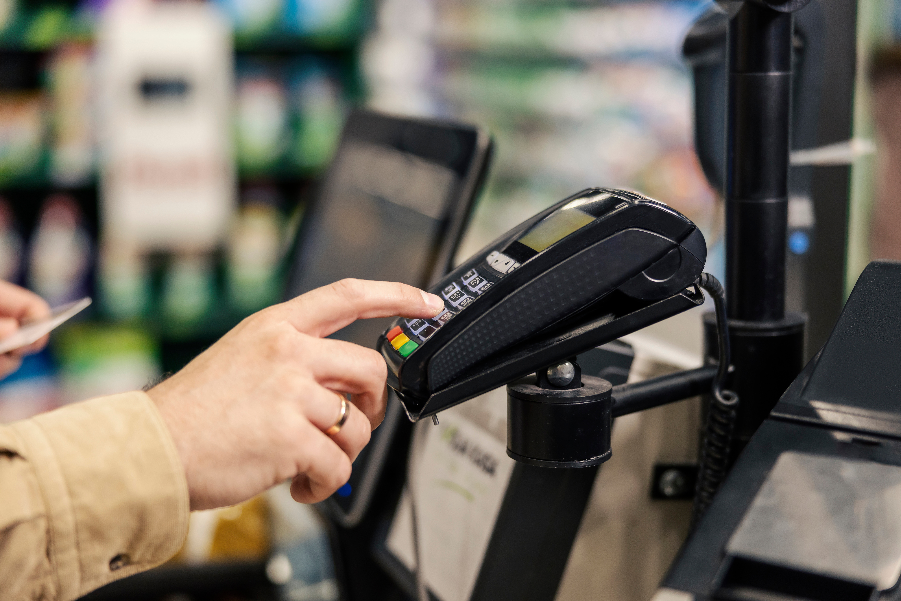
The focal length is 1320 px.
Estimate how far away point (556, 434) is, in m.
0.69
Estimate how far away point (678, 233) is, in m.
0.67
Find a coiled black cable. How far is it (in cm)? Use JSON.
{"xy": [716, 412], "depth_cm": 75.3}
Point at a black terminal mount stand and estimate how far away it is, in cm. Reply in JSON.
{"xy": [594, 403], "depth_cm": 69.2}
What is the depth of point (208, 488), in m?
0.66
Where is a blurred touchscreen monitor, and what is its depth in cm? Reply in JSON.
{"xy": [387, 237], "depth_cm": 103.2}
